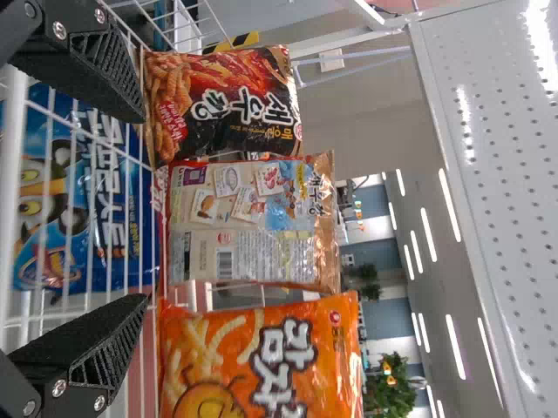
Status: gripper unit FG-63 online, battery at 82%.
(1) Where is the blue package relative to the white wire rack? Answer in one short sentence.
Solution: The blue package is behind the white wires of the rack.
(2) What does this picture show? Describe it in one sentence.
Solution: A sideways view shows black gripper fingers in front of a white wire rack holding colourful snack bags with Korean writing, with a bright indoor space in the background.
(3) which one is more distant the orange bag near (261, 357) or the black-red bag near (222, 104)
Solution: The black-red bag.
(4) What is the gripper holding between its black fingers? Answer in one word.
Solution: Nothing
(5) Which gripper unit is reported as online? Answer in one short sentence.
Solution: The gripper unit reported as online is FG-63.
(6) Work out how far the orange bag near (261, 357) is from the black-red bag near (222, 104). In cm, please.
Solution: 29.1 centimetres.
